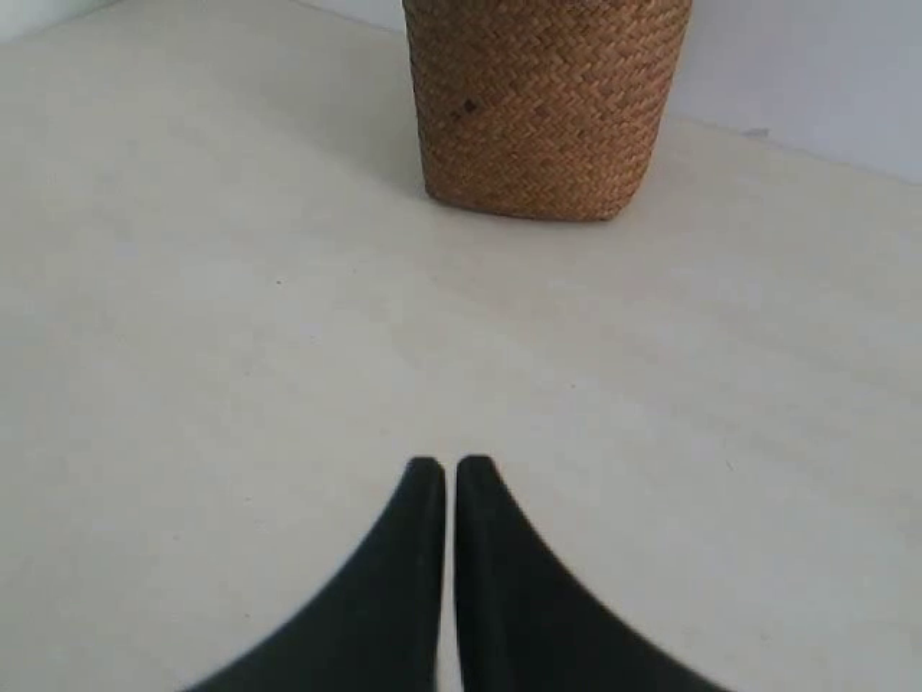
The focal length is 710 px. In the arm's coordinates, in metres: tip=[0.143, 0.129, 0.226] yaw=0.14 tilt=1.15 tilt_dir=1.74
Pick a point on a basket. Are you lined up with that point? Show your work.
Basket: pixel (540, 103)
Spot straight below the gripper: below the image
Error right in the image ≈ 0.055 m
Error up in the image ≈ 0.395 m
Image right, in the arm's axes = (cos(yaw), sin(yaw)) = (cos(0.14), sin(0.14)) = (0.990, 0.140)
Image up, in the arm's axes = (-sin(yaw), cos(yaw)) = (-0.140, 0.990)
Move = error right * image right + error up * image up = 0.055 * (0.990, 0.140) + 0.395 * (-0.140, 0.990) = (-0.001, 0.399) m
New position = tip + move = (0.143, 0.129) + (-0.001, 0.399) = (0.142, 0.528) m
Length of the move = sqrt((-0.001)^2 + 0.399^2) = 0.399 m
Lined up (within 0.02 m)? 0.399 >= 0.02, so no
